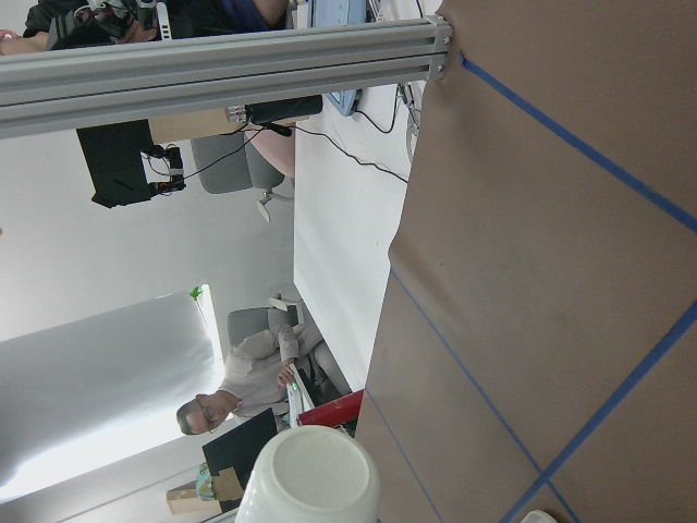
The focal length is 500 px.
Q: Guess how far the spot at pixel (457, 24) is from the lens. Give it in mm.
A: About 564 mm.
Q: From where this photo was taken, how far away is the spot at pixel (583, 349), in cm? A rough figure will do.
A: About 53 cm.
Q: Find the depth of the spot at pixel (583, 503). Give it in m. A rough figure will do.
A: About 0.59 m.
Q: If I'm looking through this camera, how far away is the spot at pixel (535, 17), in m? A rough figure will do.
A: About 0.47 m.
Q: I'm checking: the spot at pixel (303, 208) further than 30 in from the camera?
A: Yes.
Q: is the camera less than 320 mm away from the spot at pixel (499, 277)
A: No.
